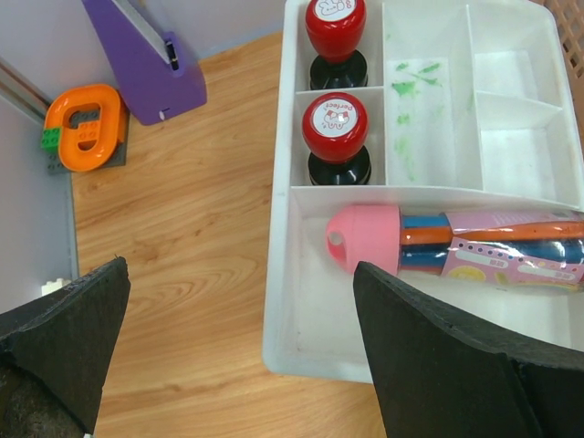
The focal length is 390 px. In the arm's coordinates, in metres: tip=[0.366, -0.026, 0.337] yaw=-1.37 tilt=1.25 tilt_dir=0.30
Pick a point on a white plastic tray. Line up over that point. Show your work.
White plastic tray: pixel (485, 43)
Spot straight below the gripper: (272, 295)
Offset right in the picture ≈ 0.143 m
Offset up in the picture ≈ 0.173 m
Picture right, in the arm's axes = (cos(yaw), sin(yaw)) = (cos(-1.37), sin(-1.37)) = (0.199, -0.980)
Picture up, in the arm's axes = (-sin(yaw), cos(yaw)) = (0.980, 0.199)
Move = offset right × picture right + offset up × picture up = 0.143 × (0.199, -0.980) + 0.173 × (0.980, 0.199) = (0.198, -0.106) m
Target = tip + move = (0.366, -0.026) + (0.198, -0.106) = (0.564, -0.132) m
Length of the move = √(0.198² + (-0.106)²) = 0.225 m
Lined up already (within 0.02 m)? 0.225 ≥ 0.02, so no
